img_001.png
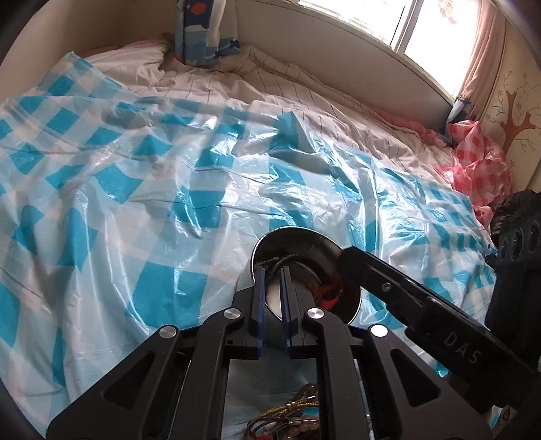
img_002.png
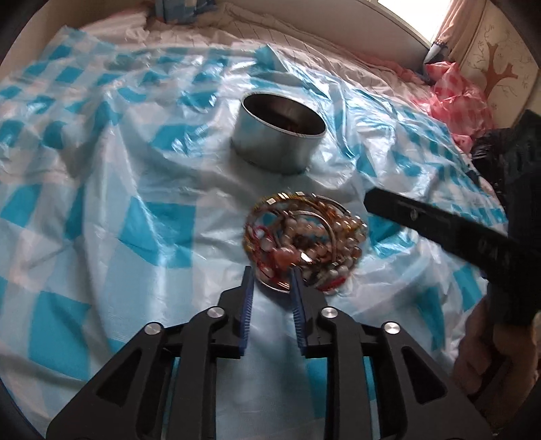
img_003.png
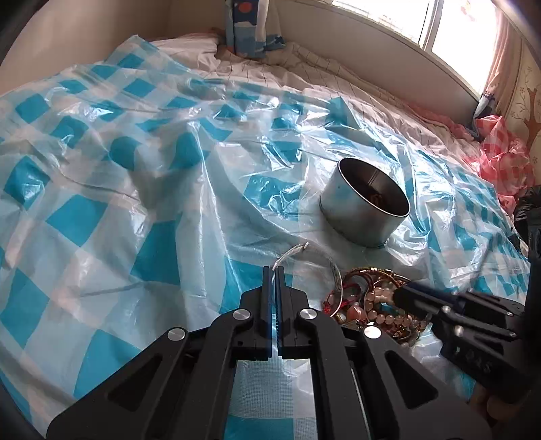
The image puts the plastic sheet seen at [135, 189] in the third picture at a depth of 6.9 inches.
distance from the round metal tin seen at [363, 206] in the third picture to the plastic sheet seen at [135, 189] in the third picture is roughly 8.7 inches
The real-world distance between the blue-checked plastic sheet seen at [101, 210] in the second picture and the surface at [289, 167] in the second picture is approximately 6.8 inches.
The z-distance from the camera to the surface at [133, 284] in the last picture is 5.0 inches.
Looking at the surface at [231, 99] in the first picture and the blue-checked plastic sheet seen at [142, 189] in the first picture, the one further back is the surface at [231, 99] in the first picture.
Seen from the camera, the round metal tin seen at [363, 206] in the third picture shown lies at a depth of 6.9 inches.
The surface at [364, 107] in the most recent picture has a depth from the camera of 20.5 inches.
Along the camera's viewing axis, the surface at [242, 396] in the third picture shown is 3.3 inches out.
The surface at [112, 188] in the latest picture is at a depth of 6.6 inches.
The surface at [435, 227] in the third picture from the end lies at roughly 11.8 inches from the camera.
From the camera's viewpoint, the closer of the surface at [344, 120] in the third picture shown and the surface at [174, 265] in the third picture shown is the surface at [174, 265] in the third picture shown.
